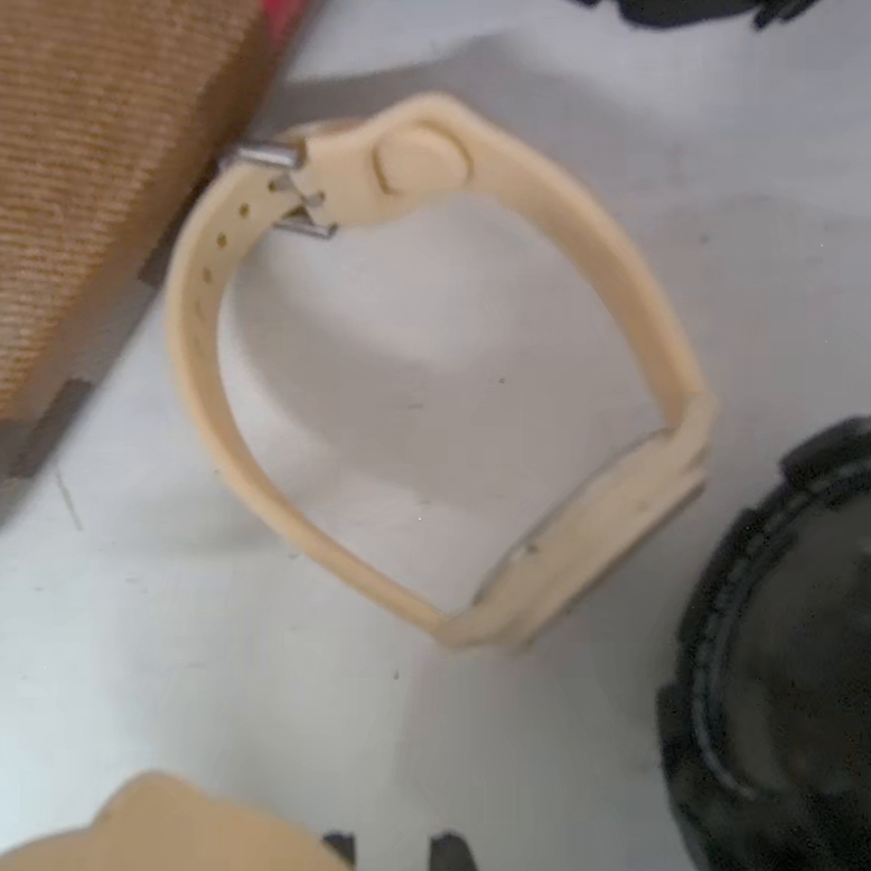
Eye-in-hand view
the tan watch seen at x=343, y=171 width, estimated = 6.9 cm
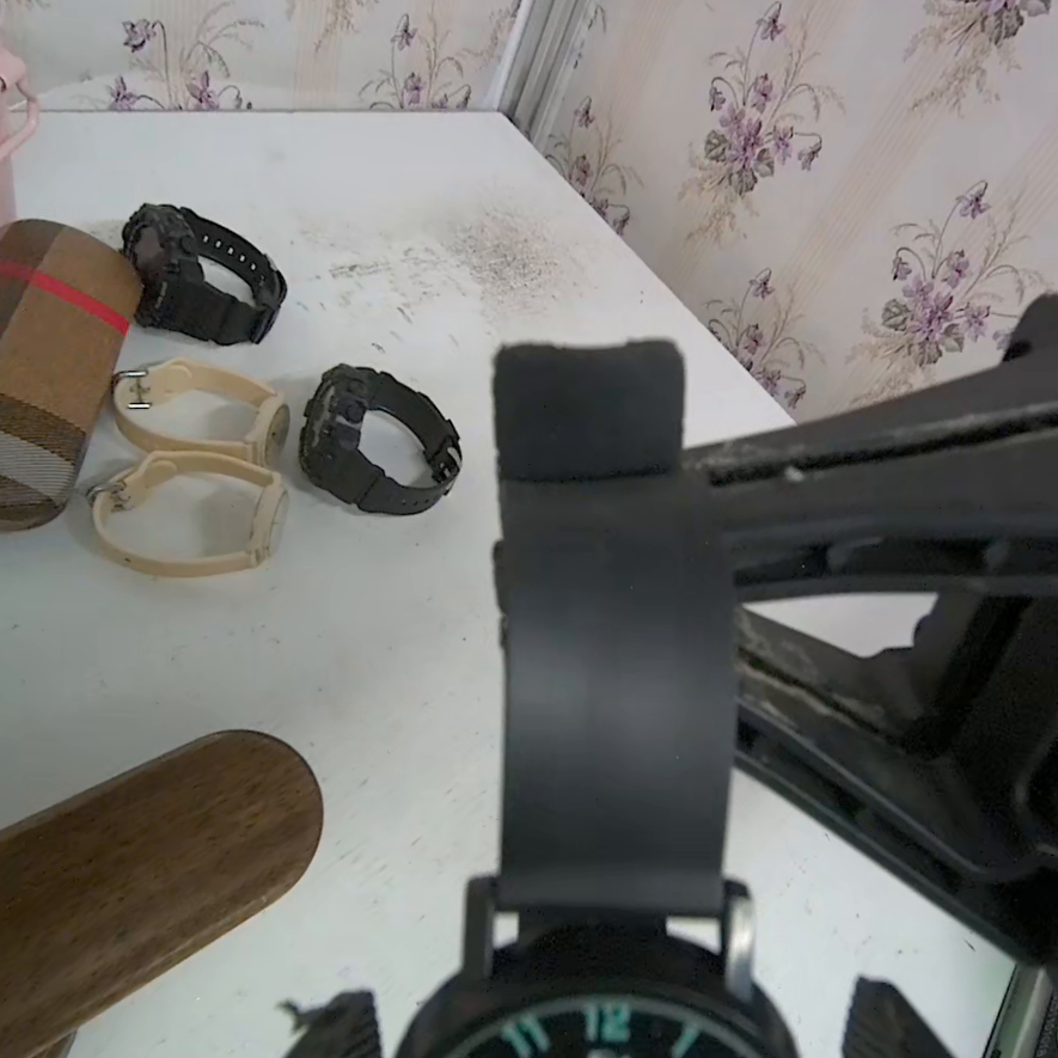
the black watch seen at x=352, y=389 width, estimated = 8.4 cm
